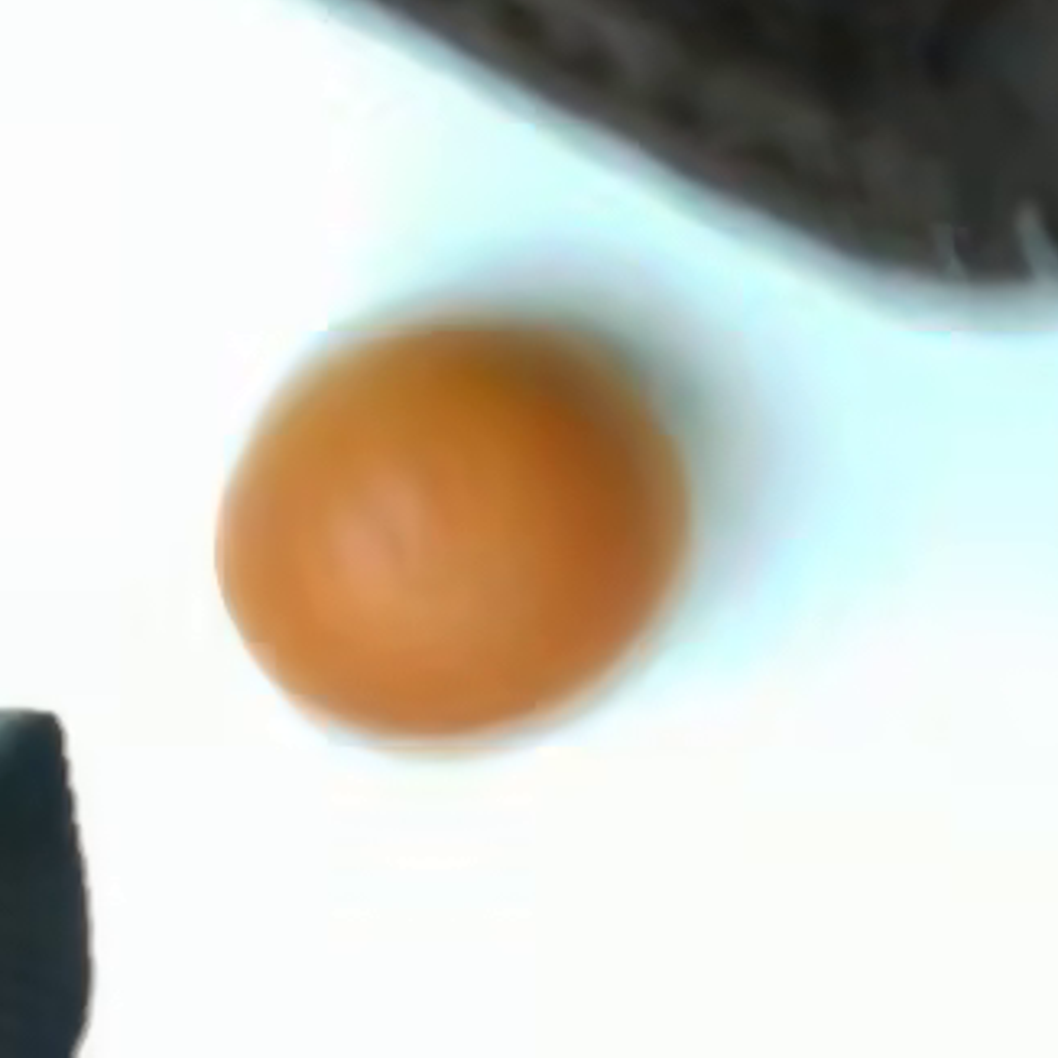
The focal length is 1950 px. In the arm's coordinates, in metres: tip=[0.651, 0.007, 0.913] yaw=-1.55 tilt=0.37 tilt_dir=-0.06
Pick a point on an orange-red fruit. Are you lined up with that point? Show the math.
Orange-red fruit: at (452, 537)
Going straight down, the gripper lands at: (729, 460)
Error right in the picture ≈ -0.038 m
Error up in the picture ≈ -0.003 m
Picture right, in the arm's axes = (cos(yaw), sin(yaw)) = (cos(-1.55), sin(-1.55)) = (0.021, -1.000)
Picture up, in the arm's axes = (-sin(yaw), cos(yaw)) = (1.000, 0.021)
Move = error right * picture right + error up * picture up = -0.038 * (0.021, -1.000) + (-0.003) * (1.000, 0.021) = (-0.004, 0.038) m
New position = tip + move = (0.651, 0.007) + (-0.004, 0.038) = (0.647, 0.045) m
Distance to move = sqrt((-0.004)^2 + 0.038^2) = 0.038 m
Lined up (within 0.02 m)? 0.038 >= 0.02, so no
